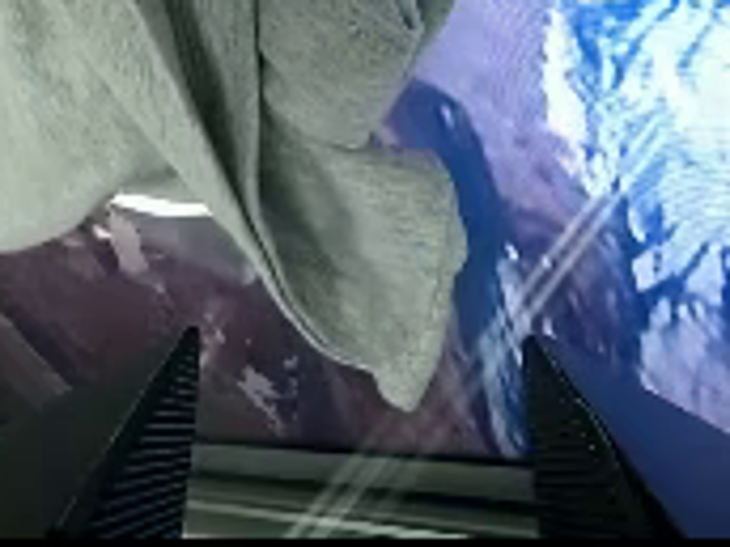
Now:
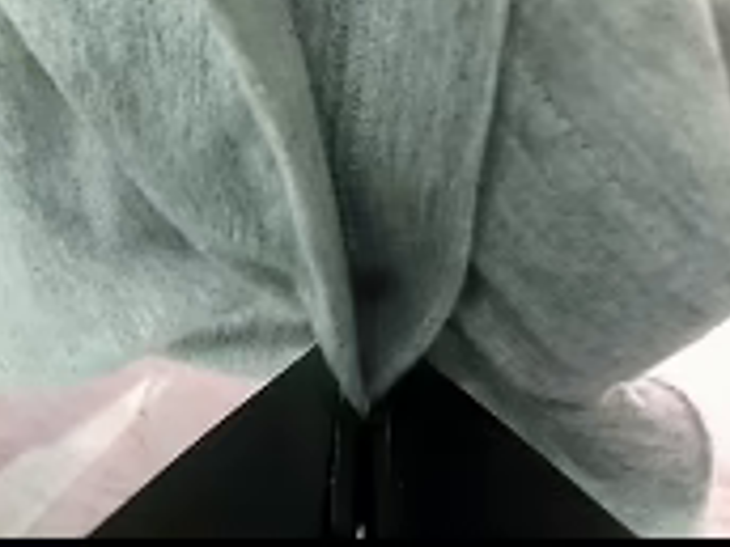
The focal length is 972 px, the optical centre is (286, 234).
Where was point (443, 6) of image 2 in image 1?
out of view
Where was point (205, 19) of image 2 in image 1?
out of view
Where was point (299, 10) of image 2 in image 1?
out of view
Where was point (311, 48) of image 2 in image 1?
out of view
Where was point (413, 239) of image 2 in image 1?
[229, 62]
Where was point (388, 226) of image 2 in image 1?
[214, 56]
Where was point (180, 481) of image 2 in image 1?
on the gripper
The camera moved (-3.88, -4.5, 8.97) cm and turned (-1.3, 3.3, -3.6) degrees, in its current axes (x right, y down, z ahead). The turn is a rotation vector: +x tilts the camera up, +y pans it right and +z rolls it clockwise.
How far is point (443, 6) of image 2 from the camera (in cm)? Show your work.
Same point in image 1: out of view, so can't triangulate
Depth ~ 11.1 cm
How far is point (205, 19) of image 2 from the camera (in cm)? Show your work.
Same point in image 1: out of view, so can't triangulate
Depth ~ 12.0 cm
